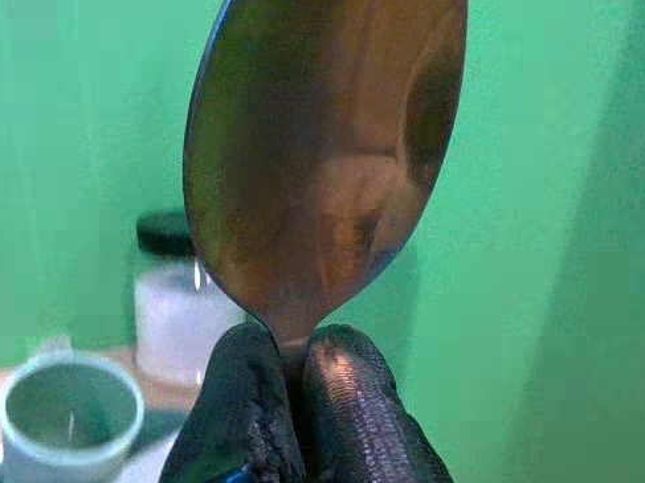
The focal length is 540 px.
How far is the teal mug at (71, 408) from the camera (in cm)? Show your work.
True span ≈ 8.8 cm
Endpoints: (0, 478), (117, 365)
Span in pixels = √((117 - 0)² + (478 - 365)²) = 163 px
Distance from the camera = focal length × true span / span in pixels = 540 × 8.8 / 163 = 29.2 cm
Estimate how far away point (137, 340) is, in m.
0.48
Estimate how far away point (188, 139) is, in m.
0.08
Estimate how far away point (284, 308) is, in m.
0.09
